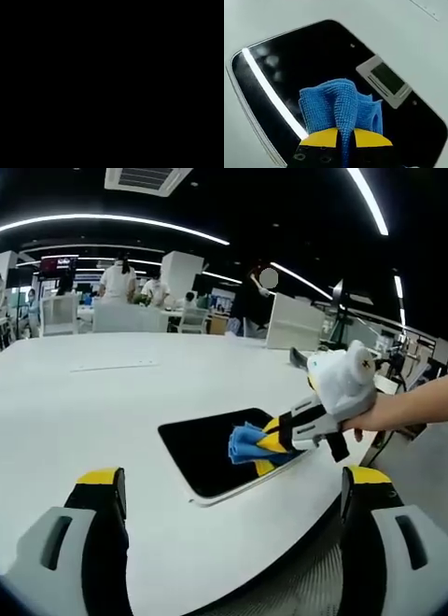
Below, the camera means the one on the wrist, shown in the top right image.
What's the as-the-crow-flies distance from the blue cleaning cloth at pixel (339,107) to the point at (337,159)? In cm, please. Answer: 5 cm.
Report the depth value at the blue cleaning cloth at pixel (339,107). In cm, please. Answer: 12 cm.
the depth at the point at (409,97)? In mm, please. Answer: 175 mm.
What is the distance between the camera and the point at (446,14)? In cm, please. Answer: 43 cm.
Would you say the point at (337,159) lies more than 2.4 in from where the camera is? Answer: Yes.
